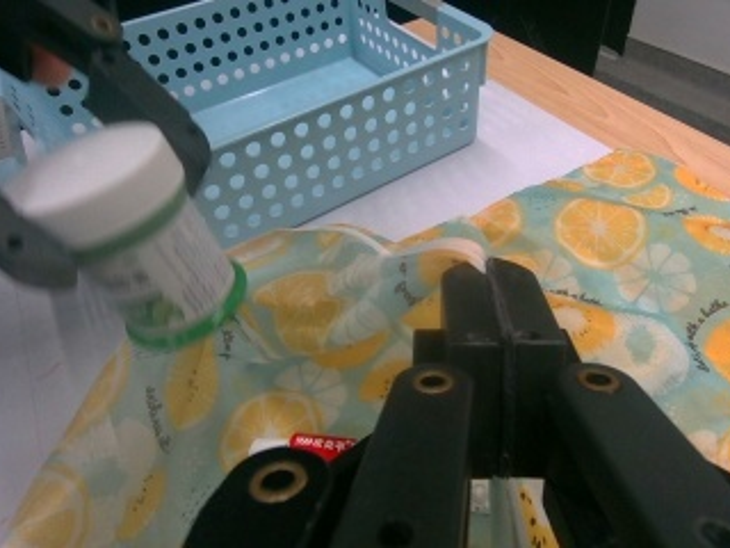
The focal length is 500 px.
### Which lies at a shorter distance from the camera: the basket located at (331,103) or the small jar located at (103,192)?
The small jar.

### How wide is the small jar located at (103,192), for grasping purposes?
~0.032 m.

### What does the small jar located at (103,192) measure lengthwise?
~0.063 m.

